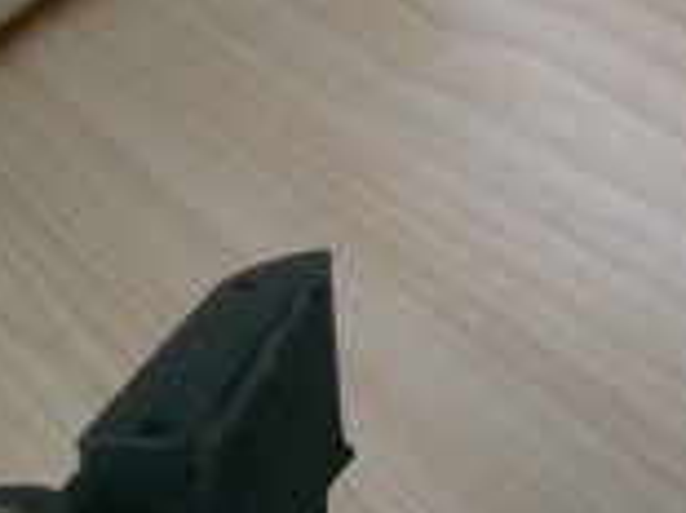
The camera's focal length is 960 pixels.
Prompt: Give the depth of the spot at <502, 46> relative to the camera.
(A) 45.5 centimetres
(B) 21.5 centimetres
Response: B

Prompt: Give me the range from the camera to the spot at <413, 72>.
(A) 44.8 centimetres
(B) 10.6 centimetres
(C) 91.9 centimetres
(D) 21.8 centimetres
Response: D

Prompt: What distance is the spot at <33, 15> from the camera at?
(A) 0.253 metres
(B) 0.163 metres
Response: A

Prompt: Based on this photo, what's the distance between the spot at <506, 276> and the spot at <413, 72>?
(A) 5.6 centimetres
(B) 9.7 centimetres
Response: A

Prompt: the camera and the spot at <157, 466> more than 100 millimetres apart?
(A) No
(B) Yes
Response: A

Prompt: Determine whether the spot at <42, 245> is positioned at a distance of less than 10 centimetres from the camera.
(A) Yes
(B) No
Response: B

